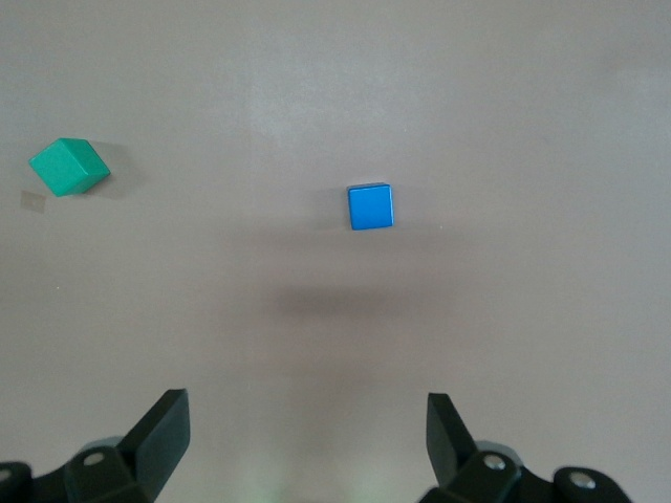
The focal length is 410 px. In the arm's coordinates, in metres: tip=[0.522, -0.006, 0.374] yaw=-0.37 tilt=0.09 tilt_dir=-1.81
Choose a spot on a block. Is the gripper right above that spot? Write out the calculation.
Block: at (68, 165)
Where the gripper would land: (323, 238)
Offset right in the image ≈ -0.286 m
Offset up in the image ≈ 0.099 m
Image right, in the arm's axes = (cos(yaw), sin(yaw)) = (cos(-0.37), sin(-0.37)) = (0.932, -0.362)
Image up, in the arm's axes = (-sin(yaw), cos(yaw)) = (0.362, 0.932)
Move = offset right × image right + offset up × image up = -0.286 × (0.932, -0.362) + 0.099 × (0.362, 0.932) = (-0.231, 0.196) m
Goal = tip + move = (0.522, -0.006) + (-0.231, 0.196) = (0.291, 0.190) m
Distance to move = √((-0.231)² + 0.196²) = 0.303 m
Lined up (within 0.02 m)? 0.303 ≥ 0.02, so no
